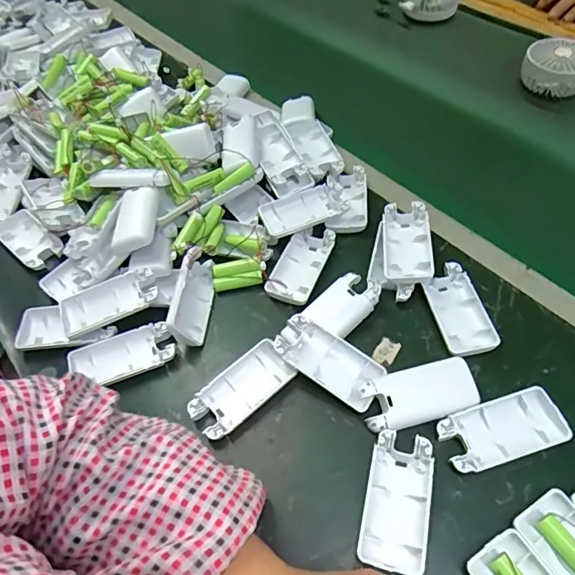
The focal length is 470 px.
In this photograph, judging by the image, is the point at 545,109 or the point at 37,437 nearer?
the point at 37,437

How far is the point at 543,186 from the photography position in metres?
0.754

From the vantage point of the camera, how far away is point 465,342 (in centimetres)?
40.9

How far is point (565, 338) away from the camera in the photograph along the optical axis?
1.360ft

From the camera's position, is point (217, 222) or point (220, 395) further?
point (217, 222)

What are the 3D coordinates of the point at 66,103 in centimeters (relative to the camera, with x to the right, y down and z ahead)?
(-28.1, -23.4, 59.2)

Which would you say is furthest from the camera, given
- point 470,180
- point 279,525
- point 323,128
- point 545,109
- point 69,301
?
point 470,180

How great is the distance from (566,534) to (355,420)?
0.162 metres

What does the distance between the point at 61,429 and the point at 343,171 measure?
0.390m

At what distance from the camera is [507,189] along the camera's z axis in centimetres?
77.3

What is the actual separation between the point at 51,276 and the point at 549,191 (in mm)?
736

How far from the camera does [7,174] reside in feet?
1.901

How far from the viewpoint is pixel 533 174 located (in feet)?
2.466

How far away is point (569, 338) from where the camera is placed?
16.27 inches

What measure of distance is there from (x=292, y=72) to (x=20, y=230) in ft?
2.683

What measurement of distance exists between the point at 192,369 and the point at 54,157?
1.112 ft

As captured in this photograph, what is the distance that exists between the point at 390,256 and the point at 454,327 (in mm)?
90

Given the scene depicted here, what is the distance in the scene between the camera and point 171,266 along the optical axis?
47.4 centimetres

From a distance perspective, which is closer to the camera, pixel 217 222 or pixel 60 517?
pixel 60 517

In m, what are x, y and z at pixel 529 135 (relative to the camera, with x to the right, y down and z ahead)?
(0.373, -0.234, 0.719)

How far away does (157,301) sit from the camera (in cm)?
45.4

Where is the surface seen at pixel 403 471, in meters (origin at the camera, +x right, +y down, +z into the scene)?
(0.090, 0.142, 0.361)

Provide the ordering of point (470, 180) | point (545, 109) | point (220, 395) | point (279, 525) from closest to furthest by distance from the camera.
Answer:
1. point (279, 525)
2. point (220, 395)
3. point (545, 109)
4. point (470, 180)
